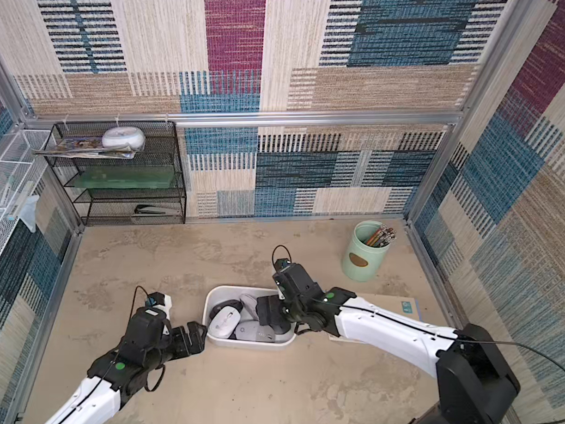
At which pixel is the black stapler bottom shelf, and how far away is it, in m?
(153, 209), 1.116 m
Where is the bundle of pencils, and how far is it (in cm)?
(383, 236), 94.1 cm
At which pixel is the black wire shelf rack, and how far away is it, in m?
(102, 195), 1.171 m
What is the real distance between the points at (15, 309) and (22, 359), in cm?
14.0
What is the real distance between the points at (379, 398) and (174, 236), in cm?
77.3
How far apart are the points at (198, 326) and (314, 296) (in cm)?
25.7
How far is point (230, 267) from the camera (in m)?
1.10
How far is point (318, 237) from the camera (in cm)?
119.6
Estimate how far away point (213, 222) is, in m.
1.26
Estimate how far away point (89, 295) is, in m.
1.04
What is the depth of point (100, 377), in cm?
56.3
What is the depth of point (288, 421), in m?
0.82
